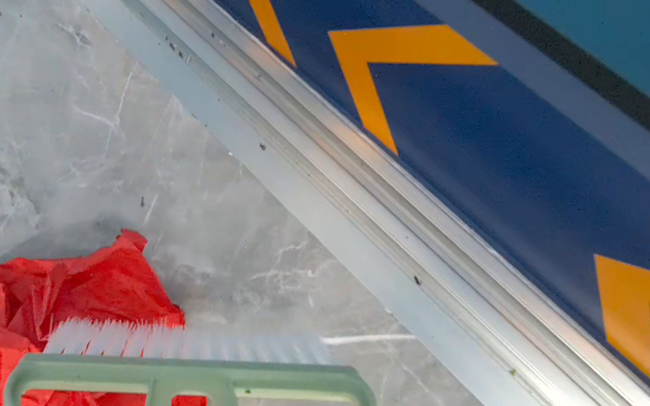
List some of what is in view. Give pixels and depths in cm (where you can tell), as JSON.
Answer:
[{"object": "brush", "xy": [187, 372]}, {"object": "red paper scrap", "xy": [76, 291], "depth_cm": 17.2}]

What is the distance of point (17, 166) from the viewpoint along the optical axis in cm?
20.3

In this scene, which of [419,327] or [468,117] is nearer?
[419,327]

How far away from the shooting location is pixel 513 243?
0.296 meters

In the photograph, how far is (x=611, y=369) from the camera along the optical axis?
299 mm

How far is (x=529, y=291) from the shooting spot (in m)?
0.305

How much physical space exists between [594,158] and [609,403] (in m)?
0.128

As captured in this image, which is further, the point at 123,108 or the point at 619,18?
the point at 123,108

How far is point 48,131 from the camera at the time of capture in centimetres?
21.3

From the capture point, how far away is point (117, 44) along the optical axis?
9.41 inches

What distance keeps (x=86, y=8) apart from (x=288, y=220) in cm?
15.9

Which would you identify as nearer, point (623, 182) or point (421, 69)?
point (623, 182)

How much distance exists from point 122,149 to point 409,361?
0.527 ft

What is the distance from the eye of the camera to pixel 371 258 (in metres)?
0.239

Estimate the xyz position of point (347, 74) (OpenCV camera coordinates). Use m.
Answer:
(0.010, -0.070, 0.289)

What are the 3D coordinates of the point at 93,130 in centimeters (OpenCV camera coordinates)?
(-11.6, -3.5, 22.0)

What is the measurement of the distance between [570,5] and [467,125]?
0.241ft

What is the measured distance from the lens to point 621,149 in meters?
0.220
